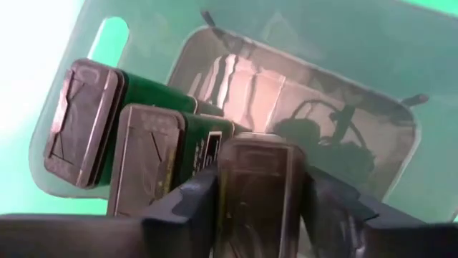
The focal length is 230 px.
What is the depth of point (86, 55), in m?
0.211
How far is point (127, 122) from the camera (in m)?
0.096
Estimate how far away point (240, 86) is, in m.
0.177
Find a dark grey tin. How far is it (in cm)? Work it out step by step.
Pixel: (259, 161)
Edges: (219, 194), (300, 198)
Apparent span = √((300 − 219)² + (198 − 194)²) = 81 px
Real span ≈ 3.0 cm
Distance = focal length × real span / apparent span = 230 × 3.0 / 81 = 8.5 cm
